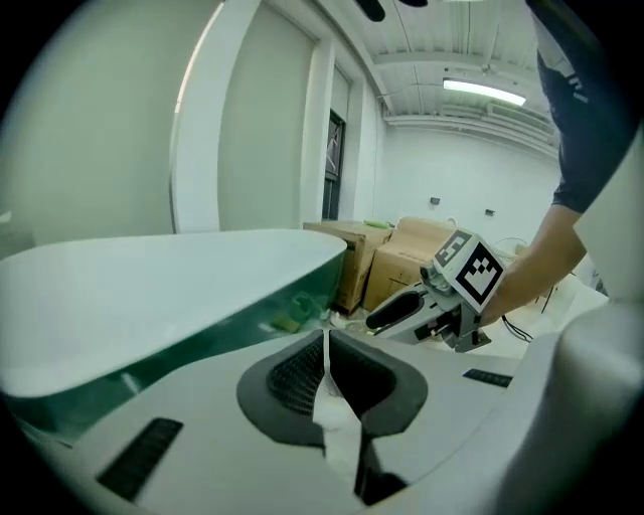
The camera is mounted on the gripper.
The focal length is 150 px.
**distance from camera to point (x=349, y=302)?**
90.5 centimeters.

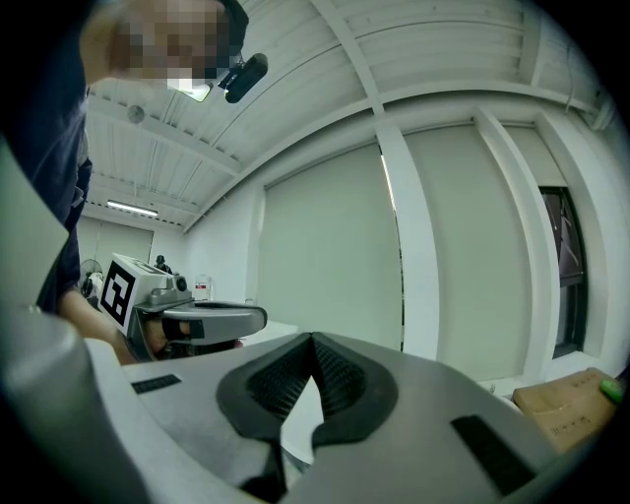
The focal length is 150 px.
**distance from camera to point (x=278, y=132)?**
136.5 centimeters.

